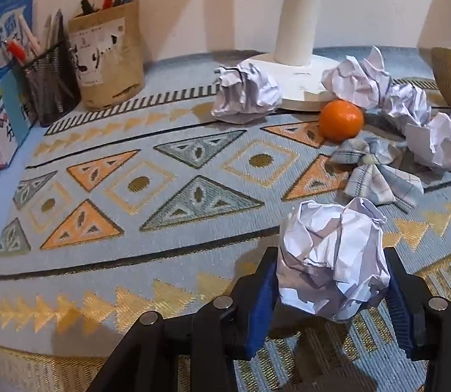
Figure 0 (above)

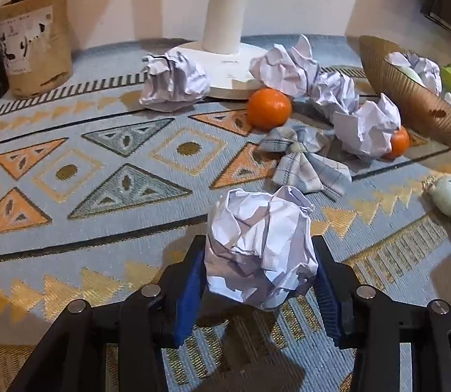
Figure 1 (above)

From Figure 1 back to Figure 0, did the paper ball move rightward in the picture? Yes
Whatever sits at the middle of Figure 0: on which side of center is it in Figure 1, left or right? Left
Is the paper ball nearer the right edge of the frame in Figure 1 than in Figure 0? No
